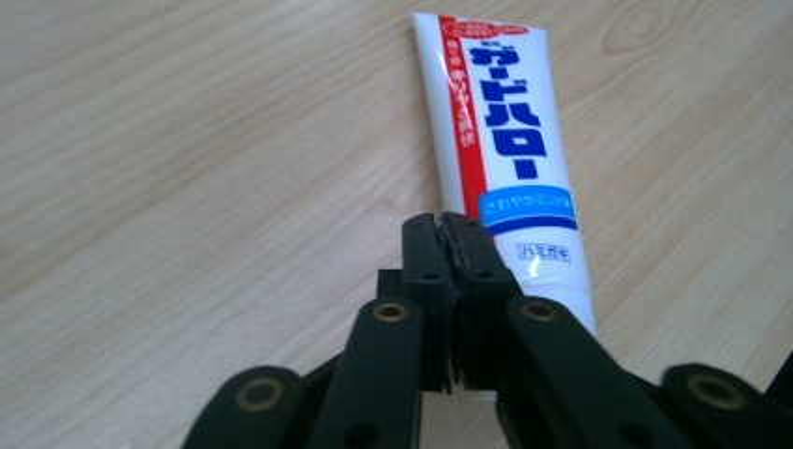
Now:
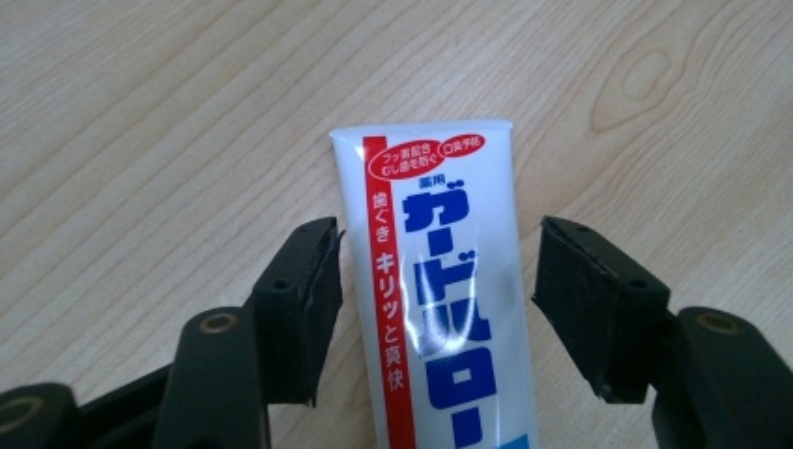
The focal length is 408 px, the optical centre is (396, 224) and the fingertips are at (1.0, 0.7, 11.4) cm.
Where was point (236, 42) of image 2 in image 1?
out of view
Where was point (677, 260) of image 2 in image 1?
[674, 145]
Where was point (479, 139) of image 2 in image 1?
[524, 29]
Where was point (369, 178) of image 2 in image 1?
[443, 33]
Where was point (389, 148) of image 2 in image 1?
[458, 22]
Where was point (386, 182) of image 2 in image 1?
[456, 37]
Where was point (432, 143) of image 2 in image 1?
[490, 25]
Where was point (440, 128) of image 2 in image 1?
[494, 21]
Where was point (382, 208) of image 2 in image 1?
[455, 49]
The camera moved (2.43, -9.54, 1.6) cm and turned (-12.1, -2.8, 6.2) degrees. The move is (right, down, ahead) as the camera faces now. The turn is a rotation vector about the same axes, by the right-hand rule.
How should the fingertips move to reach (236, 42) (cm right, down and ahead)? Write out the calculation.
Match in image 1: out of view, so can't triangulate
Estimated depth: about 14.7 cm
Right of the camera = (x - centre x) * depth / focal length = (236 - 396) * 14.7 / 408 = -5.8 cm
Down from the camera = (y - centre y) * depth / focal length = (42 - 224) * 14.7 / 408 = -6.6 cm
From the fingertips = (right, down, depth) - fingertips = (-5.8, -6.6, 14.7) - (1.0, 0.7, 11.4) = (-6.8, -7.3, 3.3) cm
Between the fingers? no
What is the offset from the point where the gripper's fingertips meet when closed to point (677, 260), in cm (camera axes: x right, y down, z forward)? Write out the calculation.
Match in image 1: (674, 145)
Lens distortion: small
With the camera's turn undone = (674, 145) rotated by (12.1, 2.8, -6.2) degrees = (711, 10)
Disparity in y = 10 - 260 = -250 px
Pixels from centre = 10 - 224 = -214 px
Depth = (focal length * move down - pixels from centre * move ahead) / disparity = (408 * (-9.54) - (-214) * 1.6) / (-250) = (-3892.32 - (-342.4)) / (-250) = -3549.92 / (-250) = 14.2 cm
Right of the camera = (x - centre x) * depth / focal length = (677 - 396) * 14.2 / 408 = 9.8 cm
Down from the camera = (y - centre y) * depth / focal length = (260 - 224) * 14.2 / 408 = 1.3 cm
From the fingertips = (right, down, depth) - fingertips = (9.8, 1.3, 14.2) - (1.0, 0.7, 11.4) = (8.8, 0.6, 2.8) cm
Between the fingers? no
